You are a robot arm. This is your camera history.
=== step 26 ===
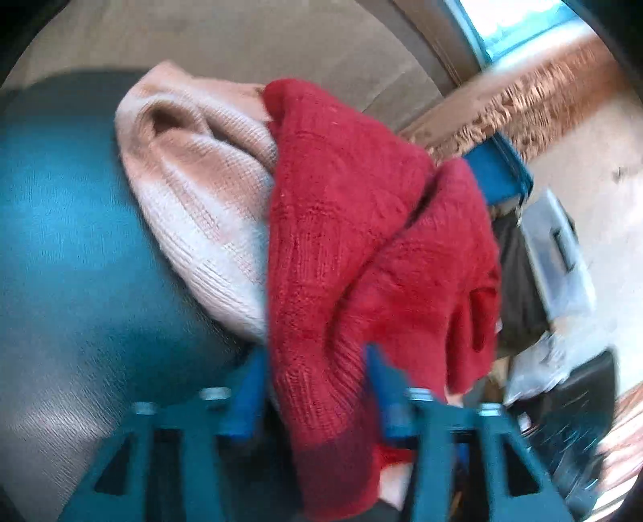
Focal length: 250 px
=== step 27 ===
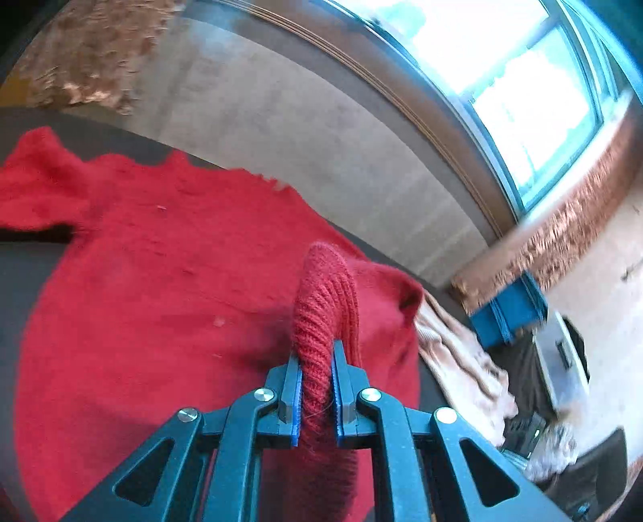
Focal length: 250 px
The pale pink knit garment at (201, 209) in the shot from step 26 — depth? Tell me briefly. 0.126 metres or so.
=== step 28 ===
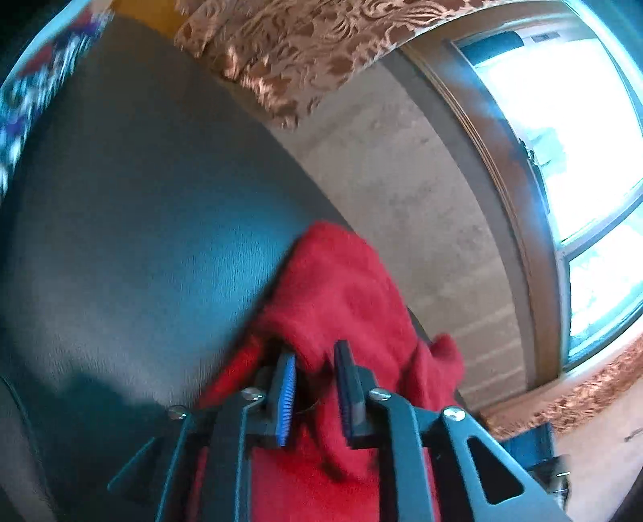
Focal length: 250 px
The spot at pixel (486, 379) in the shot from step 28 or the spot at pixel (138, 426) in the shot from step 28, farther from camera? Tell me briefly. That would be the spot at pixel (486, 379) in the shot from step 28.
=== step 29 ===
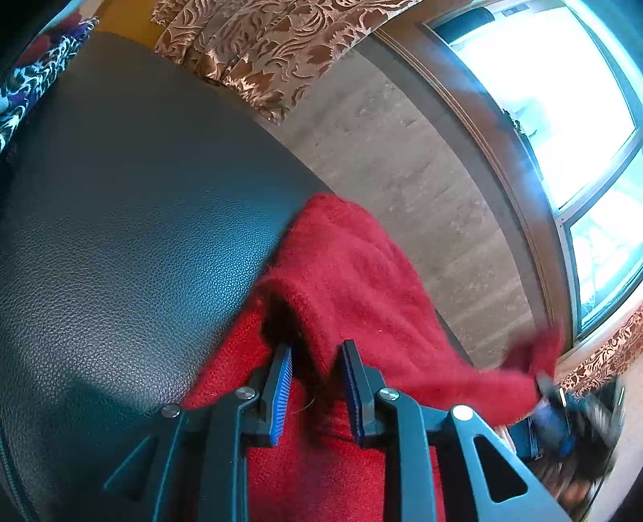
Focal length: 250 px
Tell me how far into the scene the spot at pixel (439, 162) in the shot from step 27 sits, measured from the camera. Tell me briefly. I'd say 0.644 metres.
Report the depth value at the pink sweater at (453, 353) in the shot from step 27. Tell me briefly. It's about 0.480 metres away.
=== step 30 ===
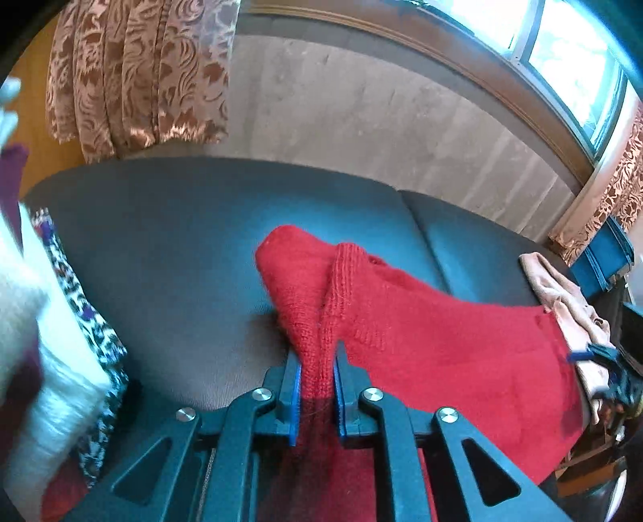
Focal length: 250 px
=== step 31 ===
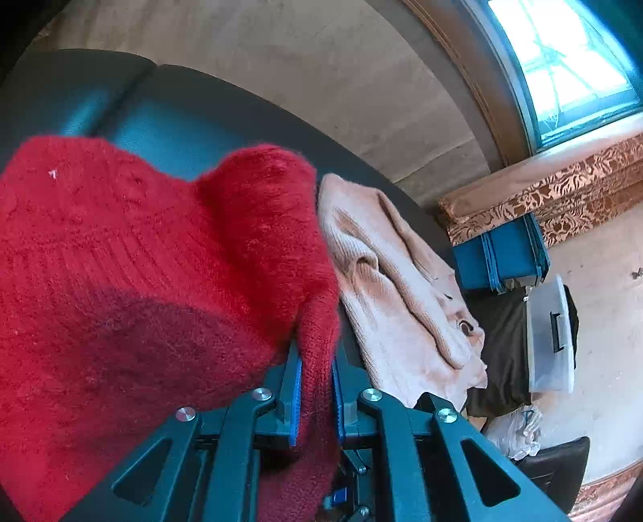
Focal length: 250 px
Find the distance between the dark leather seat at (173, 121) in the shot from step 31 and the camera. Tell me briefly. Somewhere near 0.187 metres.
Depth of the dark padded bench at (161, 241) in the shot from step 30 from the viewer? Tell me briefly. It's 0.250 metres away.
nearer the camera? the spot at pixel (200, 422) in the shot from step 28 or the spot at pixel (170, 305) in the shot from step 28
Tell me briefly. It's the spot at pixel (200, 422) in the shot from step 28.
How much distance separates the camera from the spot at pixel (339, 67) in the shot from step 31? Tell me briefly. Somewhere near 0.370 metres.
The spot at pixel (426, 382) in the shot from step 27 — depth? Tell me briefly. It's roughly 0.378 metres from the lens.
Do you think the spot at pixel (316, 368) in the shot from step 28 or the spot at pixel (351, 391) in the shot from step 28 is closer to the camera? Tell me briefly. The spot at pixel (351, 391) in the shot from step 28 is the nearer one.
